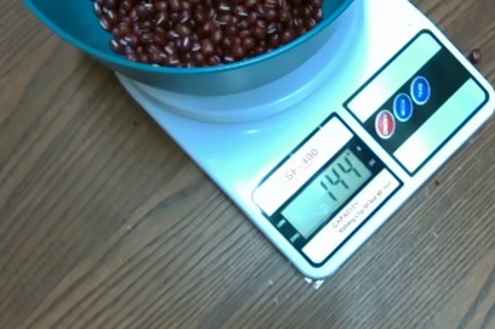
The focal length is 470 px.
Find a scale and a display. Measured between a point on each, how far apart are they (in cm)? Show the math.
Scale: at (319, 148), depth ~ 25.5 cm
Display: at (336, 183), depth ~ 25.4 cm
Difference across the image ~ 2.2 cm
Depth difference = 25.5 - 25.4 = 0.1 cm
Distance = sqrt(difference across the image**2 + depth difference**2) = sqrt(2.2**2 + 0.1**2) = 2.2 cm
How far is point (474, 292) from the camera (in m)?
0.263
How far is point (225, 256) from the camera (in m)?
0.266
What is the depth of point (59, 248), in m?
0.267
